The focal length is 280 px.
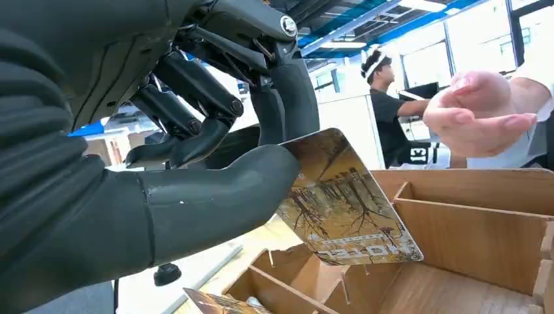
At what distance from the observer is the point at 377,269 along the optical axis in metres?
0.209

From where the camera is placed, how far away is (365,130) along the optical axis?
652 millimetres

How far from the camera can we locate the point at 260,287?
0.254 m

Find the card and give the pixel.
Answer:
(343,200)

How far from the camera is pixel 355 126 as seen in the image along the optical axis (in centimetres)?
63.8

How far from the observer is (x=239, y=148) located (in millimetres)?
847
